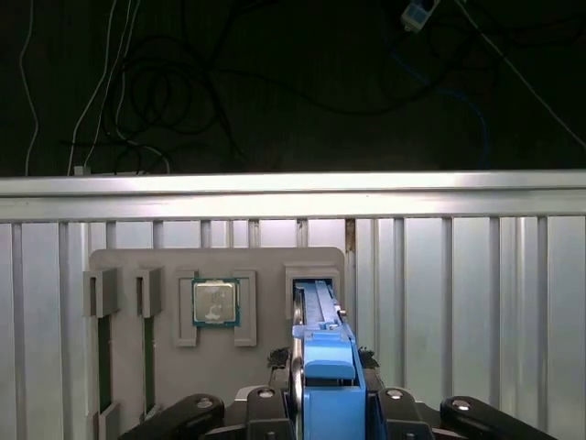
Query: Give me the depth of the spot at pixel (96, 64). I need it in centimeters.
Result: around 112.9 cm
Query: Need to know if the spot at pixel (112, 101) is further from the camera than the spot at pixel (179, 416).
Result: yes
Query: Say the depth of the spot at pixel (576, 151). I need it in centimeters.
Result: around 110.7 cm
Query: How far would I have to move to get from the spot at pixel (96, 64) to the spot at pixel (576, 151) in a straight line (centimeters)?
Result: around 152.0 cm
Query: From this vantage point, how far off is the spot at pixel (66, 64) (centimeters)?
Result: around 113.4 cm
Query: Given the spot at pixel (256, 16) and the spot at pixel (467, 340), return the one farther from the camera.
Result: the spot at pixel (256, 16)
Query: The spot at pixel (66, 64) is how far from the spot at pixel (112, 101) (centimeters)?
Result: around 19.1 cm
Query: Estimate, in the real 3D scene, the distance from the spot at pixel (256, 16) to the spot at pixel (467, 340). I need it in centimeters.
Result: around 111.3 cm
